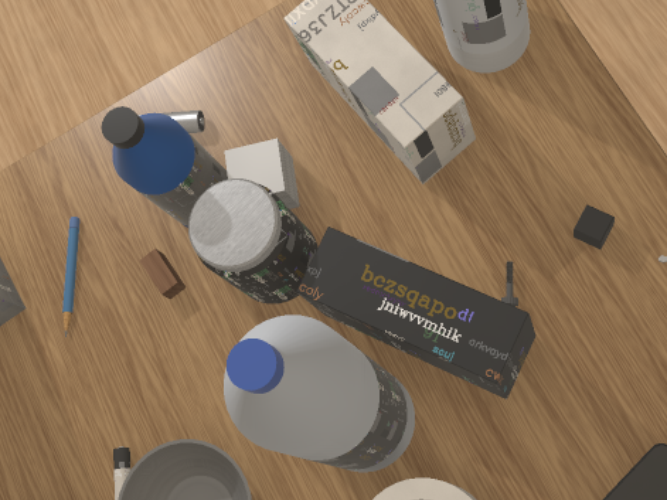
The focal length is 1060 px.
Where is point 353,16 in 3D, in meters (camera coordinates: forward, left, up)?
(0.886, -0.017, 0.197)

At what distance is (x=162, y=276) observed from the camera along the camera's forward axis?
950 mm

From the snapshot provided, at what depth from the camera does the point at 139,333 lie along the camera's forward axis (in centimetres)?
96.4

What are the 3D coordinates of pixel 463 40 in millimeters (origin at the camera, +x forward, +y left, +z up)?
(893, -111, 178)

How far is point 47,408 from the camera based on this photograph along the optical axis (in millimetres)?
967

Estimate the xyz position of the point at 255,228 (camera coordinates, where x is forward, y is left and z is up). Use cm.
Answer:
(82.4, 6.1, 1.7)

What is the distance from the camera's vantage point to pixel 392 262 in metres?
0.821

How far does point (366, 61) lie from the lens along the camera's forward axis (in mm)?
873

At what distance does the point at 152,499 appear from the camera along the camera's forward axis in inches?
35.76

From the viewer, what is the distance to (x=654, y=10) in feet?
5.187

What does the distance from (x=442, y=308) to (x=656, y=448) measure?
8.05 inches

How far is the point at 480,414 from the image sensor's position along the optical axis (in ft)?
2.868

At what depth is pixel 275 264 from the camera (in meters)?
0.843
